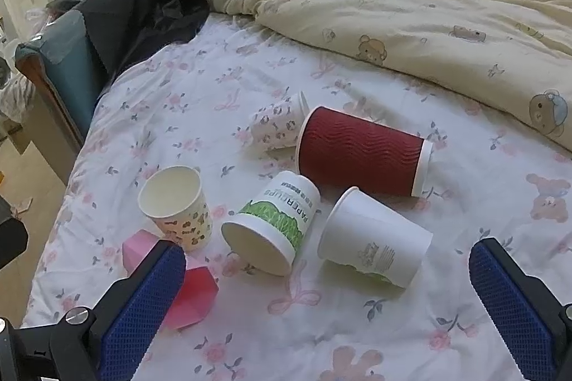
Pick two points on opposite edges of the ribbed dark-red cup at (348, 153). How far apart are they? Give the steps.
Real size ≈ 12.7 cm
Opposite edges: (298, 139), (425, 175)
Size in pixels = √((425 − 298)² + (175 − 139)²) = 132 px
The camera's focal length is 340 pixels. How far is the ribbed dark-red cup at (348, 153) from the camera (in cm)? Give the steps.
Depth = focal length × real size / size in pixels = 340 × 12.7 / 132 = 32.7 cm
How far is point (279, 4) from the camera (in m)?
0.668
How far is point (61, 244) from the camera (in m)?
0.321
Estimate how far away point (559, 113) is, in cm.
31.9
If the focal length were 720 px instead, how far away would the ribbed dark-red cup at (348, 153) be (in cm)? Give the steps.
Depth = focal length × real size / size in pixels = 720 × 12.7 / 132 = 69.3 cm
